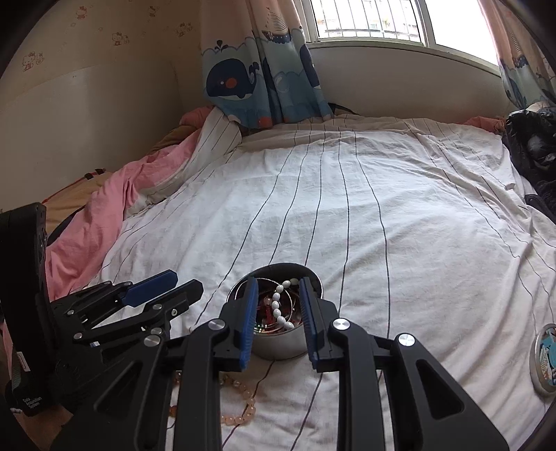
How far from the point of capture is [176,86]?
0.95m

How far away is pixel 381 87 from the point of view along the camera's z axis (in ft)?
2.41

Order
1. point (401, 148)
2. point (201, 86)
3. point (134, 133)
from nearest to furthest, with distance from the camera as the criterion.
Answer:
point (401, 148) < point (134, 133) < point (201, 86)

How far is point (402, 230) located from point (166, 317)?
0.30 meters

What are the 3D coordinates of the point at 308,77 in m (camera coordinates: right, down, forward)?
(0.123, -0.659, 0.728)

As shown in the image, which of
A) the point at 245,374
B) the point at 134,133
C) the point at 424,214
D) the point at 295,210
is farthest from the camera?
the point at 134,133

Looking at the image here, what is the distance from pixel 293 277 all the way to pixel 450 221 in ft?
0.91

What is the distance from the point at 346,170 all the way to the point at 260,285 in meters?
0.40

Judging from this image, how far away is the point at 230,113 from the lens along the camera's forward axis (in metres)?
0.78

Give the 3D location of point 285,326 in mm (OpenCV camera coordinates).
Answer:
(6, 90, 190)

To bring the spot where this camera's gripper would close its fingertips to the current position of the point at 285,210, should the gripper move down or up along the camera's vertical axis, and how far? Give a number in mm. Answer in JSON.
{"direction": "up", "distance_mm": 80}

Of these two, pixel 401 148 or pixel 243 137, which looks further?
pixel 243 137

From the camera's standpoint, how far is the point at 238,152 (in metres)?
0.77

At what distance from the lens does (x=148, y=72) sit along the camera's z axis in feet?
2.46

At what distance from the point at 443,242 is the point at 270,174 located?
1.468 ft

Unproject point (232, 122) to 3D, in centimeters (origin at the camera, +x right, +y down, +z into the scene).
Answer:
(-19.1, -45.8, 79.1)

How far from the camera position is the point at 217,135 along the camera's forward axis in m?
0.73

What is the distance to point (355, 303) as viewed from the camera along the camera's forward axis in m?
0.21

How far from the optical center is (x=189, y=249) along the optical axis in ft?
1.06

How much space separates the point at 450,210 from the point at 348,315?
0.31 m

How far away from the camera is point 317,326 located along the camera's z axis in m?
0.08

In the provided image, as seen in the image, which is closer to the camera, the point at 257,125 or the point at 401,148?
the point at 401,148

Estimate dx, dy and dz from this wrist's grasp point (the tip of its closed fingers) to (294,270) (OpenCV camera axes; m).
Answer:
(0.016, 0.004, 0.104)

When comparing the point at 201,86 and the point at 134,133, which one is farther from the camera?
the point at 201,86

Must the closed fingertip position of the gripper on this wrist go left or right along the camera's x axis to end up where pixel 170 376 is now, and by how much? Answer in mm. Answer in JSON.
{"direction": "left", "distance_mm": 42}

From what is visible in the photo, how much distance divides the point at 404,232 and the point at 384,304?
0.13 meters

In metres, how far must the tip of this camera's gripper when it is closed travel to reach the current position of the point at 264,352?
0.10
